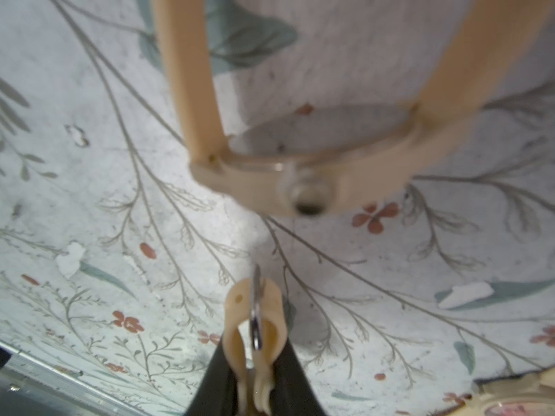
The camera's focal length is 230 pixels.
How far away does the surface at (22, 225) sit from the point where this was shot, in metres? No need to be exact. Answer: About 0.09 m.
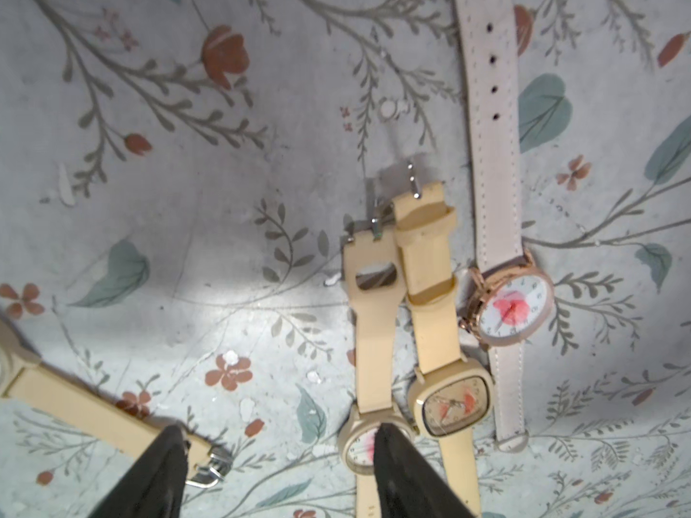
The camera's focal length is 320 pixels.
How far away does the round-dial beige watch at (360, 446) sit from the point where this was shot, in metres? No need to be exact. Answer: About 0.15 m.
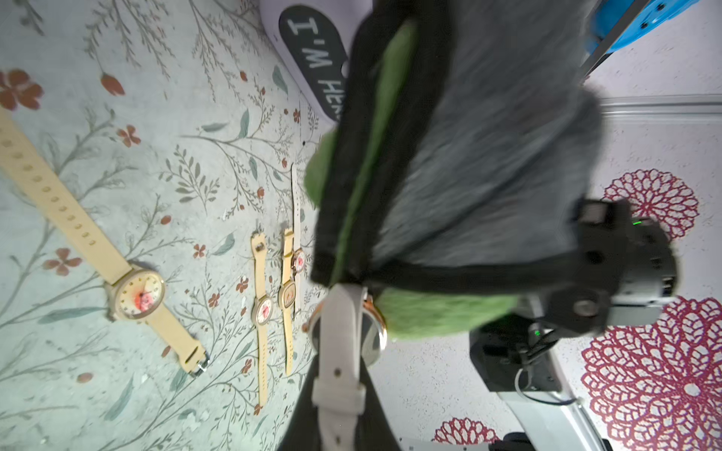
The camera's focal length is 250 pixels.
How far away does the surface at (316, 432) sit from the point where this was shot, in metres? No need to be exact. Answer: About 0.06 m.
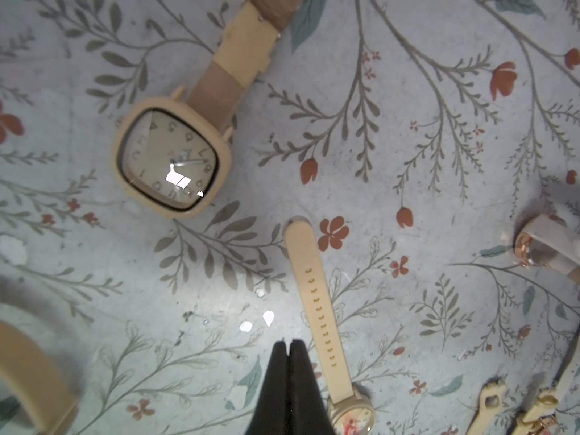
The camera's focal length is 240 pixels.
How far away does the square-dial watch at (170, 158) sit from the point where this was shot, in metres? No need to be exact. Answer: About 0.08 m.
